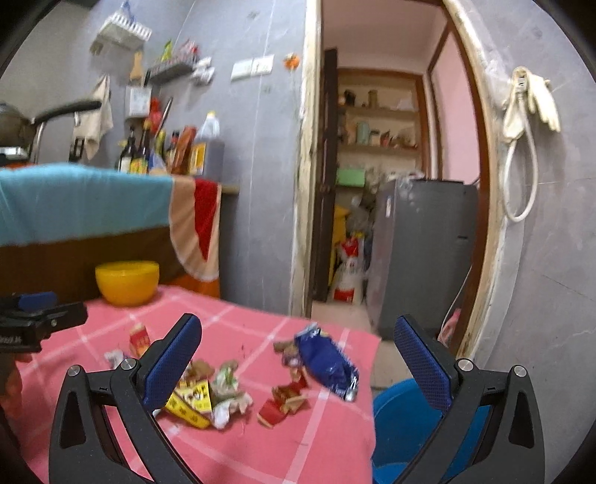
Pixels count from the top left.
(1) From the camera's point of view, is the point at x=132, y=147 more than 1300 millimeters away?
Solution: no
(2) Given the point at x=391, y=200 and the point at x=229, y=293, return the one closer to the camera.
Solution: the point at x=229, y=293
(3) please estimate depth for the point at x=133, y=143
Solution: 654 millimeters
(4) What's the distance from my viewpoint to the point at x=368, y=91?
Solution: 1702 millimeters
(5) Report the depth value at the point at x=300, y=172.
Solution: 715 millimeters
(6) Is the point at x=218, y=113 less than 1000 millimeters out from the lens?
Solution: yes
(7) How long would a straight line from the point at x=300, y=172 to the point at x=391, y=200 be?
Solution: 548 millimeters
